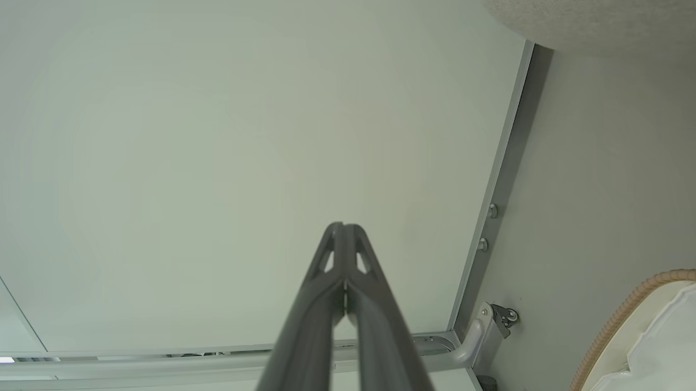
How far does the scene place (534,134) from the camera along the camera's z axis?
694 millimetres

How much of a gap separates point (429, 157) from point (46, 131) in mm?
750

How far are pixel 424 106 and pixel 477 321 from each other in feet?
1.73

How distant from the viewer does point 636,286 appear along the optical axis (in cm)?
46.9

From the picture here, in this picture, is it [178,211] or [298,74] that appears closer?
[298,74]

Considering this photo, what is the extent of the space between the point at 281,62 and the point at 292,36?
0.154ft

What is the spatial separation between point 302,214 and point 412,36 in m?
0.42

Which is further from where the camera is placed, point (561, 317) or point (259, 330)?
point (259, 330)

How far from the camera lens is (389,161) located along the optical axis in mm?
675

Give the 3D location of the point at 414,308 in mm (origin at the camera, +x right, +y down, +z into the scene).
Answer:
(189, 320, 882)

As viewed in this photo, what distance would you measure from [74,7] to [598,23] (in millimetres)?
693

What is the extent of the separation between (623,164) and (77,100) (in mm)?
923

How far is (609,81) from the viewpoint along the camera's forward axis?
0.52 metres

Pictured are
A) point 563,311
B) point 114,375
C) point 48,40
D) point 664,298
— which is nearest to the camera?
point 664,298

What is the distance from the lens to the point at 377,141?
653mm

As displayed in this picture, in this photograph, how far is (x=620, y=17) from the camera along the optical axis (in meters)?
0.20

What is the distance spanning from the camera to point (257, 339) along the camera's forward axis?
85.3 centimetres

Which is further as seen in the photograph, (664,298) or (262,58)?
(262,58)

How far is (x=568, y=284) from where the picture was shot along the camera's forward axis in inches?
23.43

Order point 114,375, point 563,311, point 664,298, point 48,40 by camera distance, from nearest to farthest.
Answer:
point 664,298 < point 48,40 < point 563,311 < point 114,375

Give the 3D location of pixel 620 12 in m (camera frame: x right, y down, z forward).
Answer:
(0.167, -0.112, 0.193)

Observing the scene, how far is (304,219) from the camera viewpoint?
2.326ft

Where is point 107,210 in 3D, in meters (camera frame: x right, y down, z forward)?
(-0.506, 0.032, 0.627)
